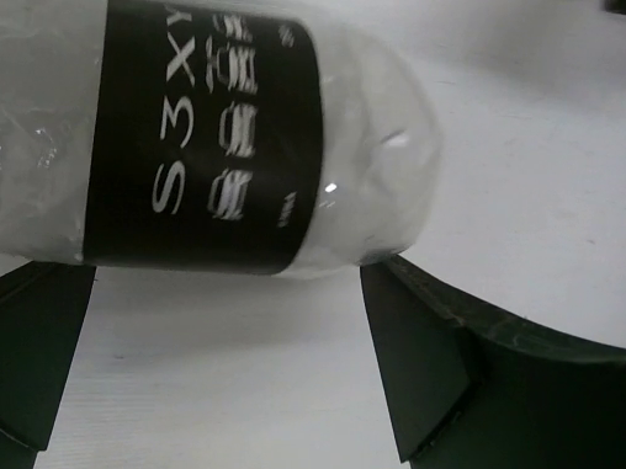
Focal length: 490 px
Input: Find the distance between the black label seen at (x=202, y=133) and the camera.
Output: 9.4 cm
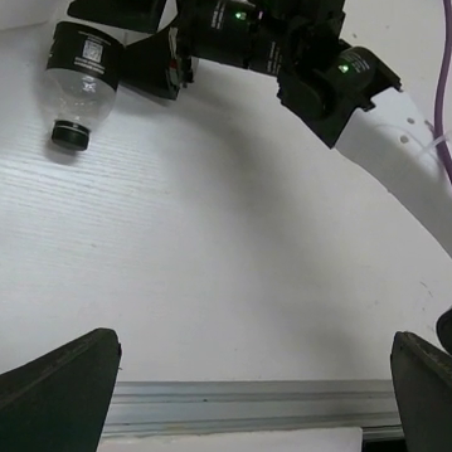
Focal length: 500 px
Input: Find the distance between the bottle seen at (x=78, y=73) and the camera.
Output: 43.4 cm
